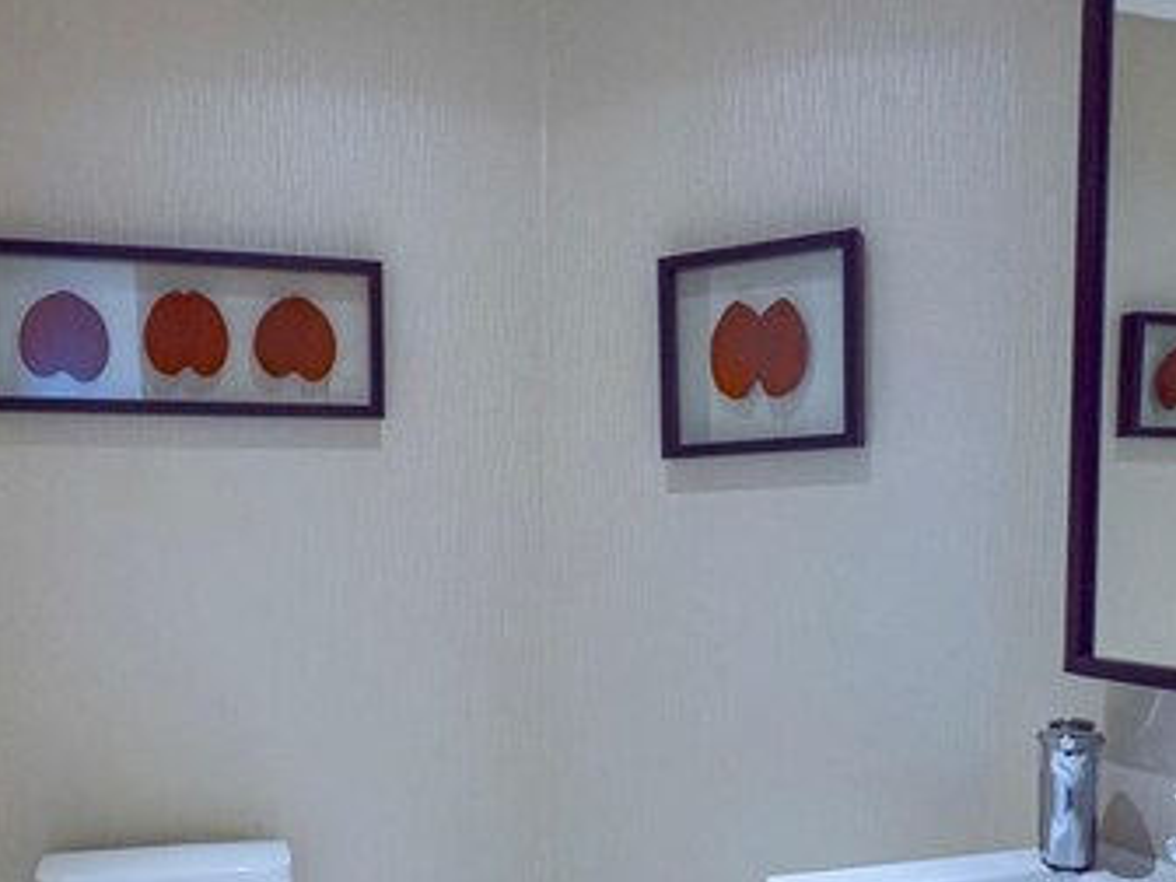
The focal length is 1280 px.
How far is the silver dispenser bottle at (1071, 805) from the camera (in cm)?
165.5
